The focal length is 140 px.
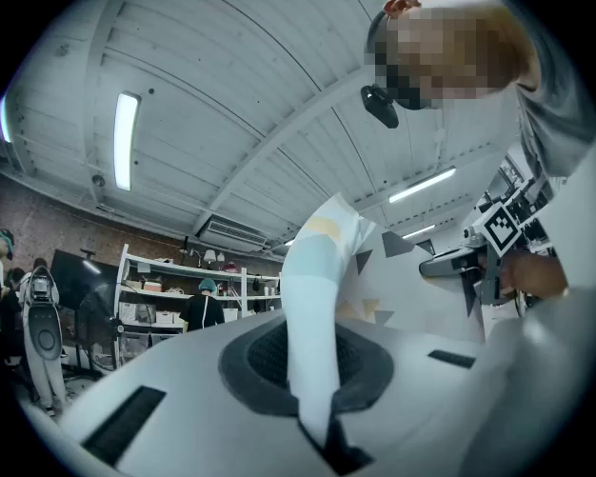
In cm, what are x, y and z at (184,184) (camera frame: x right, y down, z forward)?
(-165.1, -78.9, 169.8)

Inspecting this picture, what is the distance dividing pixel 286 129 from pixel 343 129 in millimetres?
688

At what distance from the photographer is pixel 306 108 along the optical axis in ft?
3.260

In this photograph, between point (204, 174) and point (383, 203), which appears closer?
point (204, 174)

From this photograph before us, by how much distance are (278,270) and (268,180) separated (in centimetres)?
296.2

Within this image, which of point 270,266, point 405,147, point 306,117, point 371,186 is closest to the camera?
point 306,117

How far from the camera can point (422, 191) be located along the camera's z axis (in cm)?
241.9

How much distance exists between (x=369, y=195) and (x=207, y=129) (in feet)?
8.833

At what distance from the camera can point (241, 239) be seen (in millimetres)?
2852

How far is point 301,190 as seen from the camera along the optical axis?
224.1cm

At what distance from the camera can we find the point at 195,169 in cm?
154.2

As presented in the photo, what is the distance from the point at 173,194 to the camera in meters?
1.761

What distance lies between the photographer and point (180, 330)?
1.530 m

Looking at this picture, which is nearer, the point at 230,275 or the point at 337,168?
the point at 337,168

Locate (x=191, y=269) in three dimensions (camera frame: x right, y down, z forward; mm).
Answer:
(-1662, 491, 1930)

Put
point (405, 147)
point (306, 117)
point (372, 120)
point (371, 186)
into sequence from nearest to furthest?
point (306, 117) → point (372, 120) → point (405, 147) → point (371, 186)

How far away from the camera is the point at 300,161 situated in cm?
172.0

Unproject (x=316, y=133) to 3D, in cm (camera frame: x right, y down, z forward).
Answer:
(20.4, -116.9, 138.6)

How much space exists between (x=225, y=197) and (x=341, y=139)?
1685 mm

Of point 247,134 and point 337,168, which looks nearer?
point 247,134

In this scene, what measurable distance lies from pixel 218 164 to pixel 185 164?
445 mm

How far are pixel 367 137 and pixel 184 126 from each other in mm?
2037

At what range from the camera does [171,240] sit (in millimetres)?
2297
